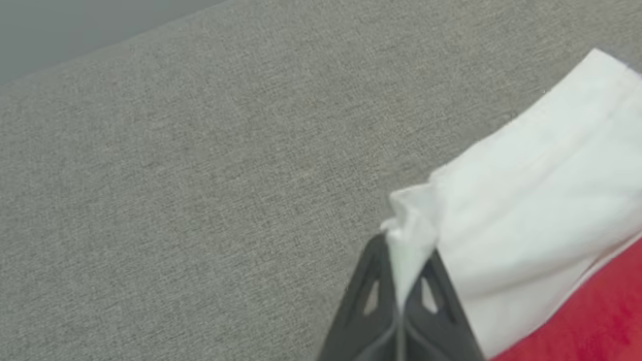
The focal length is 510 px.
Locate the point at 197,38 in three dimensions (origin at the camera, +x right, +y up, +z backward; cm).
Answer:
(-7.4, 8.6, -32.3)

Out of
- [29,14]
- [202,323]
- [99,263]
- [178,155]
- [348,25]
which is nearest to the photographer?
[202,323]

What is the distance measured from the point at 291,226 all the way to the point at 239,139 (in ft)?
0.194

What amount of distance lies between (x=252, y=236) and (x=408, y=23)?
0.153m

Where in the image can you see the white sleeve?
(567, 191)

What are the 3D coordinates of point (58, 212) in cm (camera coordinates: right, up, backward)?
(-13.3, -1.7, -27.0)

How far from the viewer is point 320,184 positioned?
24.9 centimetres

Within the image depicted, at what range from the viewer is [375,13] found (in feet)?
0.995

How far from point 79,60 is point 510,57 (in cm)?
26.8

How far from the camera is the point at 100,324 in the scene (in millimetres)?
236

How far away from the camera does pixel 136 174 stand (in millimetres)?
271

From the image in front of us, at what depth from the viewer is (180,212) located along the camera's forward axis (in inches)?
10.07

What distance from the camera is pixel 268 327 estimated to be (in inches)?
8.72

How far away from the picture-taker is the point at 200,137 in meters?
0.276

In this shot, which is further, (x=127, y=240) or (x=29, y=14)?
(x=29, y=14)

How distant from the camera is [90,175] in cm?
27.7

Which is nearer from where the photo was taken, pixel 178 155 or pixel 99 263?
pixel 99 263

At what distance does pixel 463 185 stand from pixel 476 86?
0.156 m
